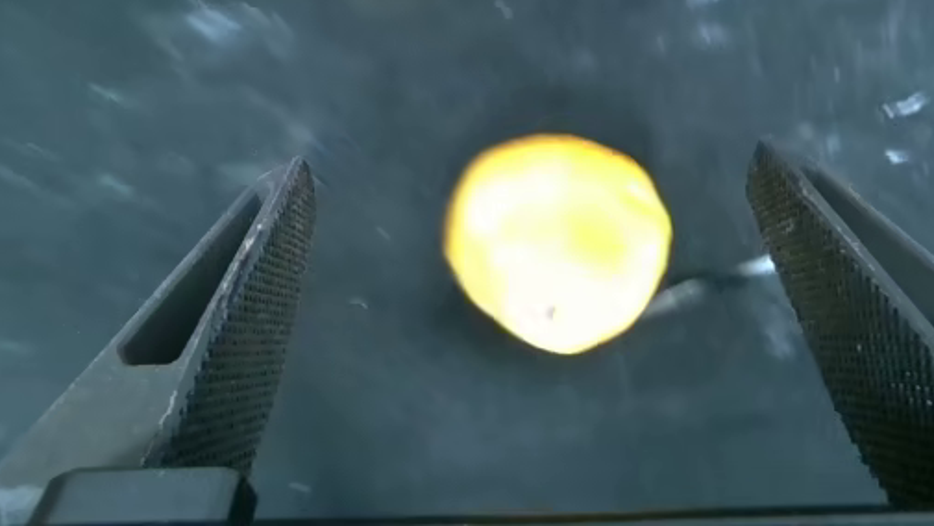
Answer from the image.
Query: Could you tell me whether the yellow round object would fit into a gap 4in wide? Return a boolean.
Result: True
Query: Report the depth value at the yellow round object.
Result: The yellow round object lies at roughly 6.4in from the camera.
